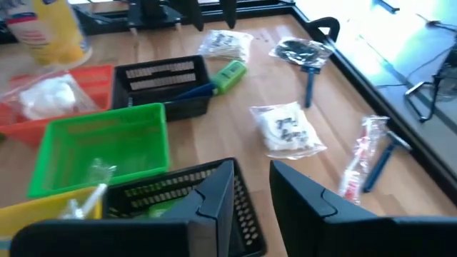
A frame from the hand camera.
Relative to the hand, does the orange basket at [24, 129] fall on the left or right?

Left, as far as I can tell.

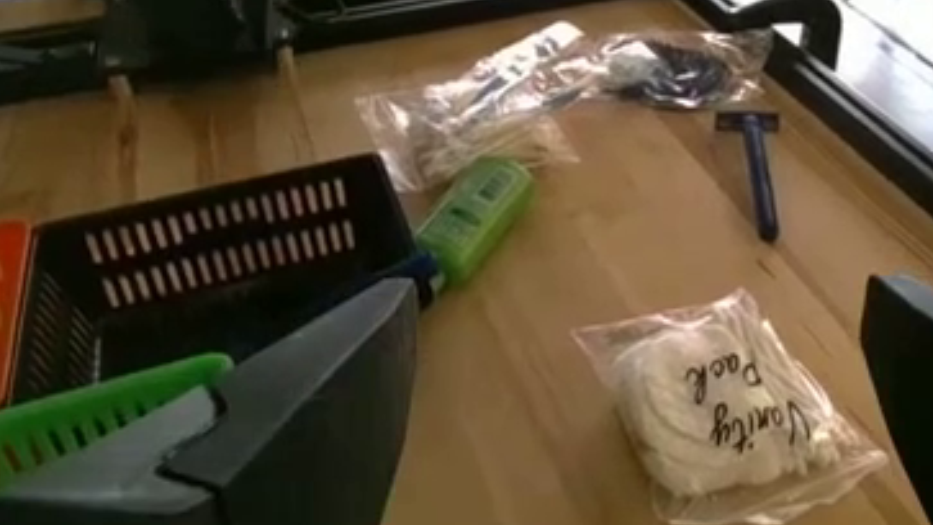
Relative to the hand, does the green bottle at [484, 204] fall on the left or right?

Left, as far as I can tell.

